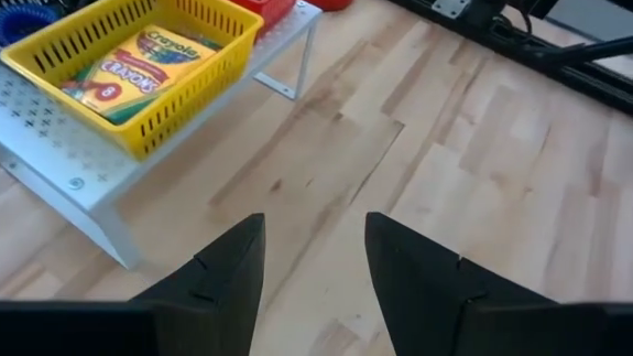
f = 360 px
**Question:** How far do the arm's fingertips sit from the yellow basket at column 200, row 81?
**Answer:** 182 mm

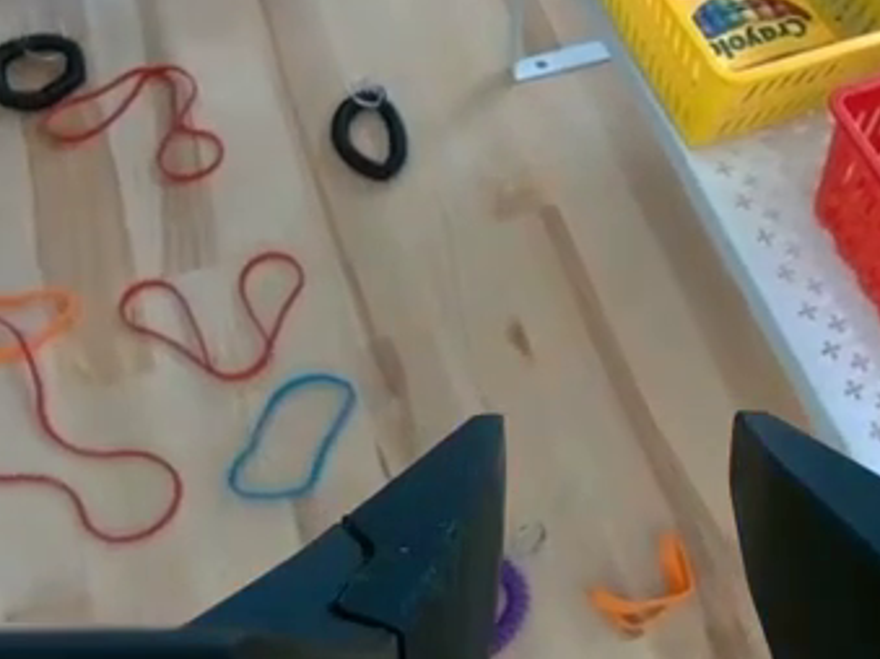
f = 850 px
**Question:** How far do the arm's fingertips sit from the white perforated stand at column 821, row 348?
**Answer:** 201 mm

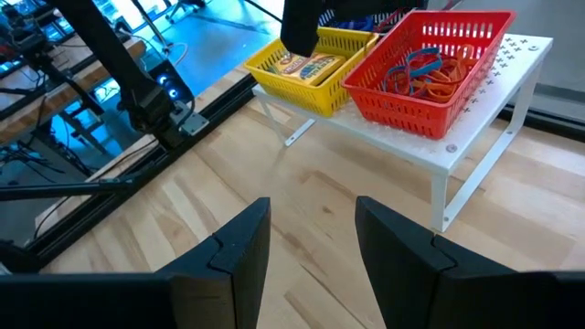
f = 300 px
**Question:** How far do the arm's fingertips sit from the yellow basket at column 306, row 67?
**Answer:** 314 mm

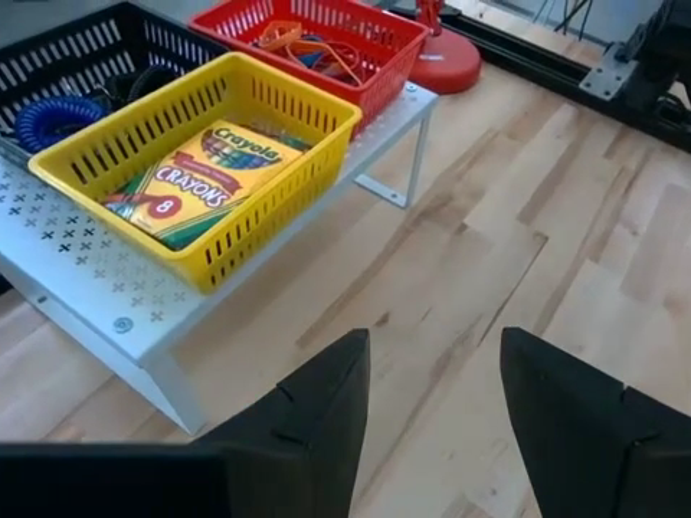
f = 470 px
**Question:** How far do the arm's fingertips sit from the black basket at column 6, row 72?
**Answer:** 360 mm

